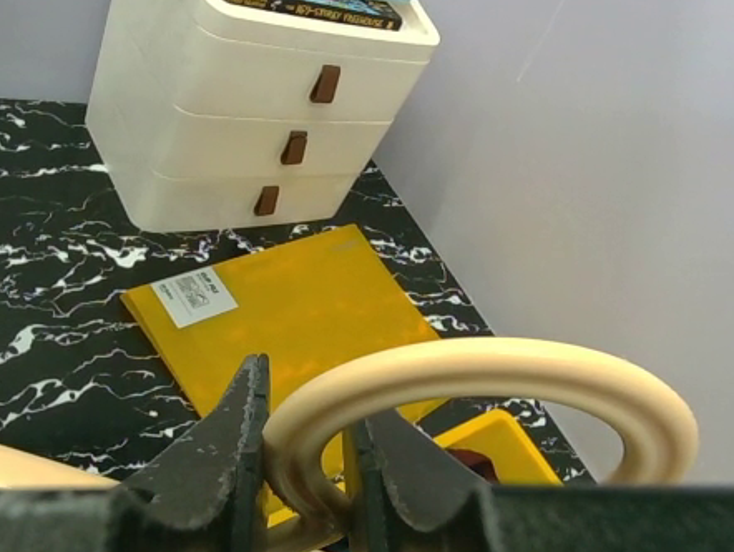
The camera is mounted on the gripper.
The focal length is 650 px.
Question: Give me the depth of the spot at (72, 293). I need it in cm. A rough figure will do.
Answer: 56 cm

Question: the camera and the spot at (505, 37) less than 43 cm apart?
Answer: no

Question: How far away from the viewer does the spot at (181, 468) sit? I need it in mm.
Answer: 84 mm

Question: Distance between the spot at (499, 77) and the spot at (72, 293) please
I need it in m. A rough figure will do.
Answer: 0.52 m

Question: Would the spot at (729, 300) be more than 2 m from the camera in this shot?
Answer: no

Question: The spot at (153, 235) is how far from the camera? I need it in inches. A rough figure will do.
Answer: 26 in

